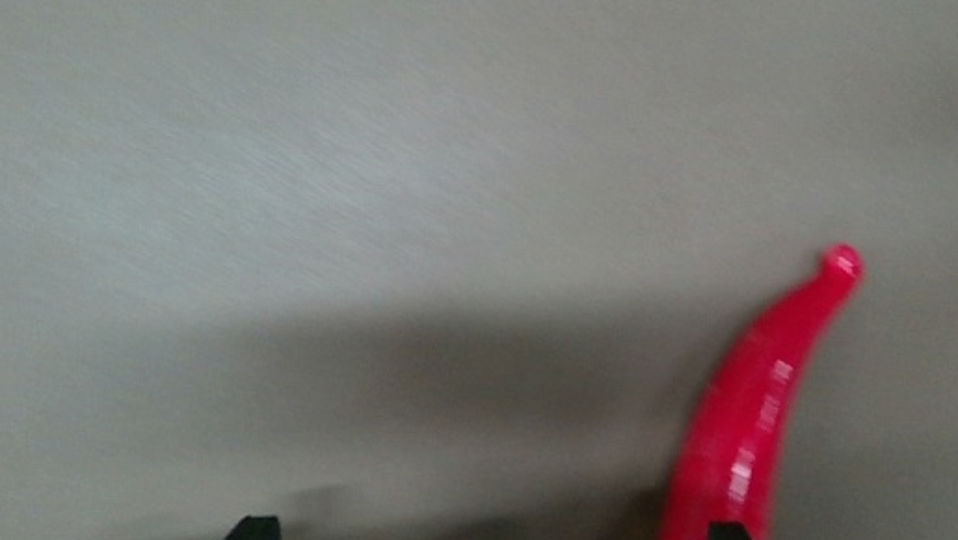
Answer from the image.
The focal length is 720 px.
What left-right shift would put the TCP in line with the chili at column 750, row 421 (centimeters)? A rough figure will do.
Roughly 6 cm right.

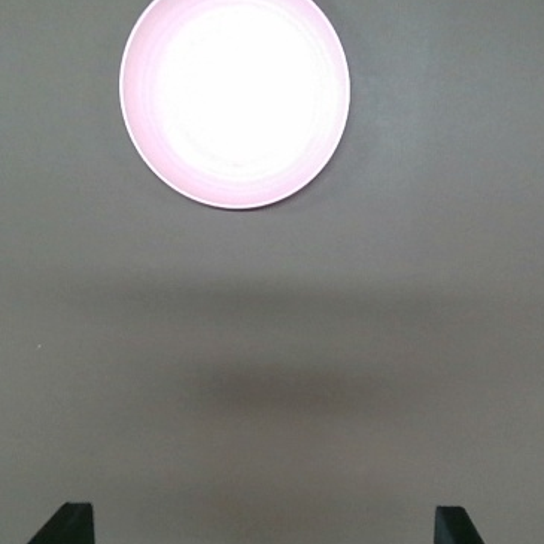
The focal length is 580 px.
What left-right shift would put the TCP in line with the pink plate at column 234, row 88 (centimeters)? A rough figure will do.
Roughly 5 cm left.

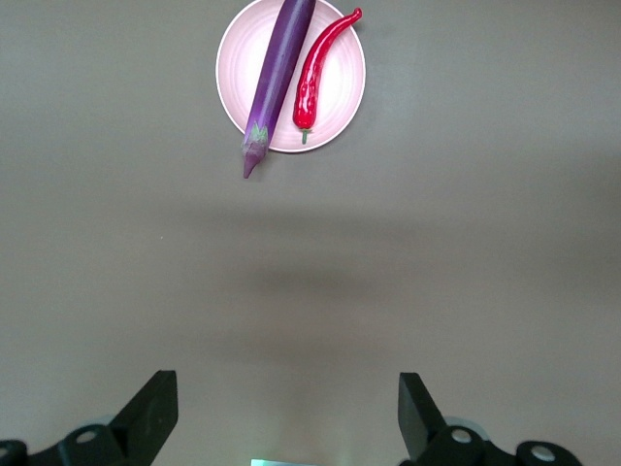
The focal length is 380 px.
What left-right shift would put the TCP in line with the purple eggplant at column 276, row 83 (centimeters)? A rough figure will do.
Roughly 4 cm left.

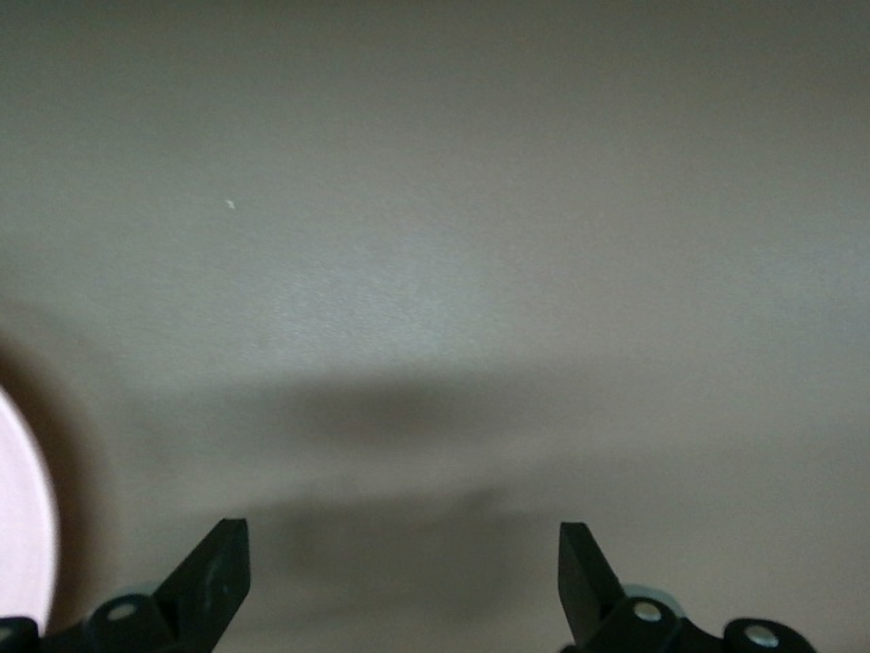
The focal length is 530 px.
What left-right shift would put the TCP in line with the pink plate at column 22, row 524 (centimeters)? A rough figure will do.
Roughly 14 cm left.

